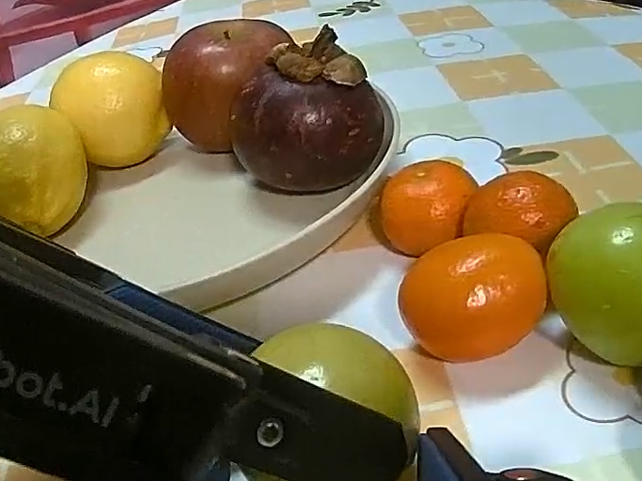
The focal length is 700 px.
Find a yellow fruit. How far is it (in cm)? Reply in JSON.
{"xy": [106, 95], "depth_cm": 30.5}
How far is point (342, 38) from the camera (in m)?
0.44
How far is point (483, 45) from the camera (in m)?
0.40
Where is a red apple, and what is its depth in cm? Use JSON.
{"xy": [216, 57], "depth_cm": 29.3}
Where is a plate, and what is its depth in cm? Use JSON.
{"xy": [180, 223], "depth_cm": 28.5}
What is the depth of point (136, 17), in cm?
93.9
